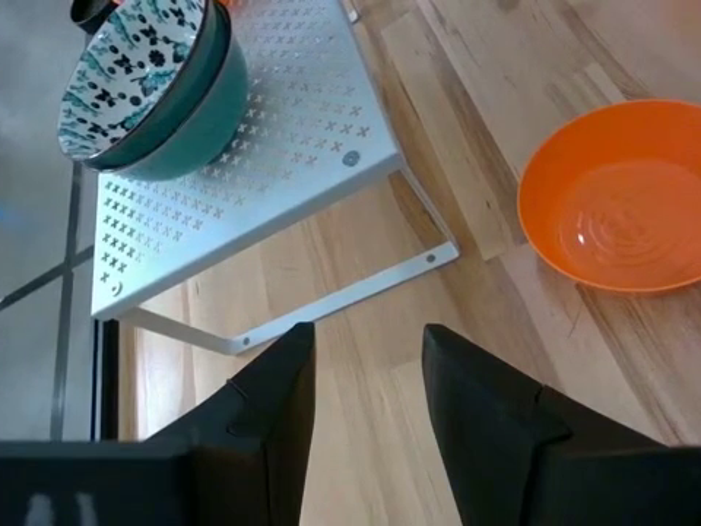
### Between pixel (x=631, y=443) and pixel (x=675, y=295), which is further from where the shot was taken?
pixel (x=675, y=295)

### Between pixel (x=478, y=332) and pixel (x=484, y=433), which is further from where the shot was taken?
pixel (x=478, y=332)

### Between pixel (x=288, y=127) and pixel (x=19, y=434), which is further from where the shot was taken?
pixel (x=19, y=434)

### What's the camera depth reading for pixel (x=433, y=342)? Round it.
0.10 meters

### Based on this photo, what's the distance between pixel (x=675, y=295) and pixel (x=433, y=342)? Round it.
0.25 meters

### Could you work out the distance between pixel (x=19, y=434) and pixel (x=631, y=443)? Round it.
2.32 meters

